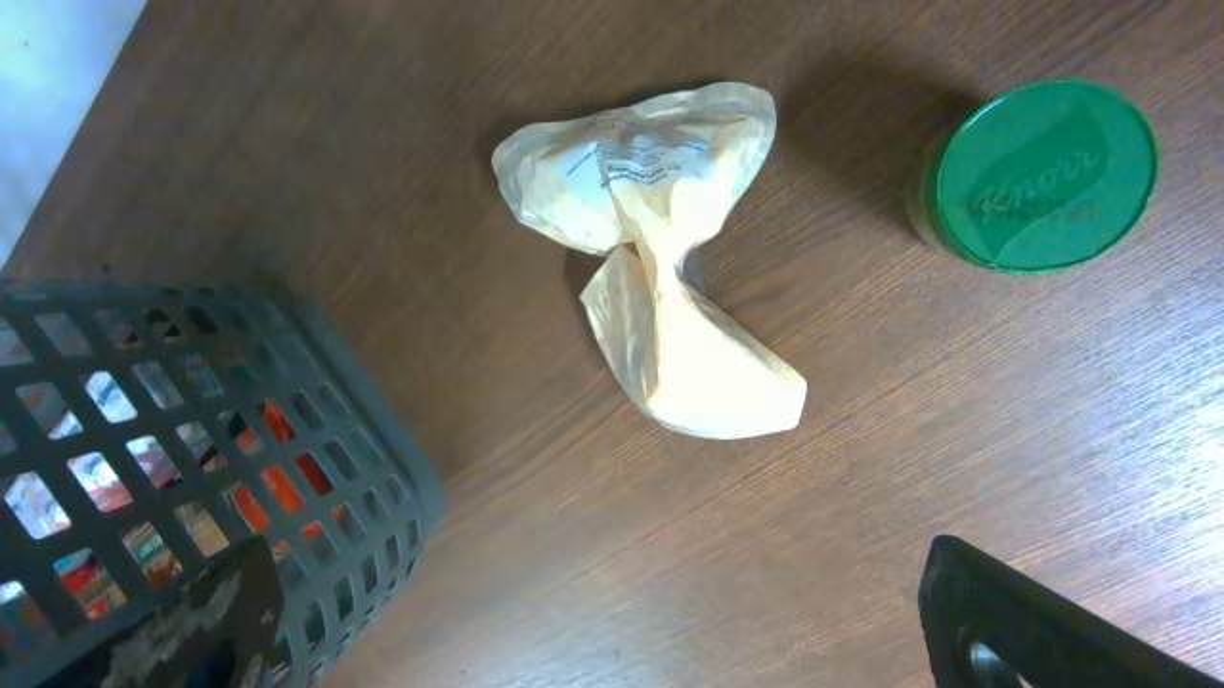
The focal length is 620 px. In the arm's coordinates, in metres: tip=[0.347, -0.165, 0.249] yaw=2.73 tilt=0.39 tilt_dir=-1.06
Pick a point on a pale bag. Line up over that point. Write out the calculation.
Pale bag: at (626, 180)
Where the gripper would land: (758, 318)
Offset right in the image: about -0.053 m
Offset up in the image: about 0.069 m
Image right, in the arm's axes = (cos(yaw), sin(yaw)) = (cos(2.73), sin(2.73)) = (-0.916, 0.400)
Image up, in the arm's axes = (-sin(yaw), cos(yaw)) = (-0.400, -0.916)
Move = offset right * image right + offset up * image up = -0.053 * (-0.916, 0.400) + 0.069 * (-0.400, -0.916) = (0.021, -0.084) m
Goal = tip + move = (0.347, -0.165) + (0.021, -0.084) = (0.368, -0.249) m
Length of the move = sqrt(0.021^2 + (-0.084)^2) = 0.087 m
Lined up to begin with (within 0.02 m)? 0.087 >= 0.02, so no
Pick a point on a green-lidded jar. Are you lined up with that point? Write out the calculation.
Green-lidded jar: at (1029, 193)
Where the gripper would land: (758, 318)
Offset right in the image: about 0.098 m
Offset up in the image: about 0.063 m
Image right, in the arm's axes = (cos(yaw), sin(yaw)) = (cos(2.73), sin(2.73)) = (-0.916, 0.400)
Image up, in the arm's axes = (-sin(yaw), cos(yaw)) = (-0.400, -0.916)
Move = offset right * image right + offset up * image up = 0.098 * (-0.916, 0.400) + 0.063 * (-0.400, -0.916) = (-0.115, -0.019) m
Goal = tip + move = (0.347, -0.165) + (-0.115, -0.019) = (0.232, -0.184) m
Length of the move = sqrt((-0.115)^2 + (-0.019)^2) = 0.117 m
Lined up (within 0.02 m)? 0.117 >= 0.02, so no
